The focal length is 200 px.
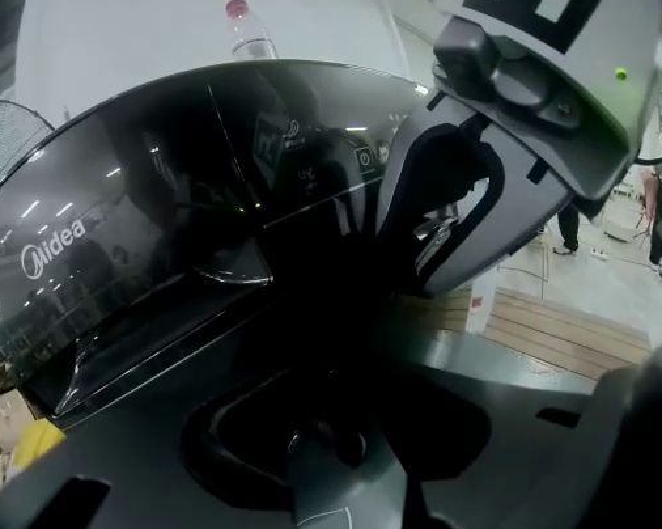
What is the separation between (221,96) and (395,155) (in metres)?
0.117

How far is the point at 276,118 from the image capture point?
10.6 centimetres

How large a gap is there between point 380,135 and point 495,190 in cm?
10.8

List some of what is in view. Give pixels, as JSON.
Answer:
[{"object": "bottle", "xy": [243, 32]}]

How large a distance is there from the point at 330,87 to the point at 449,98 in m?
0.080

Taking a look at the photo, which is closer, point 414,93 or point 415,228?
point 415,228

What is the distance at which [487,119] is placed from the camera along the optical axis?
68 mm

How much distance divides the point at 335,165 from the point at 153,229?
110 mm

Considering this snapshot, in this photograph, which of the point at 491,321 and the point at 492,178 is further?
the point at 491,321

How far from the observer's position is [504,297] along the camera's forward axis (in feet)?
3.275

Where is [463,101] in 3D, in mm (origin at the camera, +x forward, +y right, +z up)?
(72, 68, 84)

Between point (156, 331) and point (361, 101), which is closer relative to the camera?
point (156, 331)

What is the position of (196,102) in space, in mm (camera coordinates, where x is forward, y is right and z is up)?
(70, -67, 80)

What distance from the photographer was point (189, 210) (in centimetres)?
9.7

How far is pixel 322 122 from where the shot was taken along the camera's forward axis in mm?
111

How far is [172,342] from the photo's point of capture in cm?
8.8

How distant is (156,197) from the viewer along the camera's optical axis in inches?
3.23

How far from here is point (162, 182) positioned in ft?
0.282
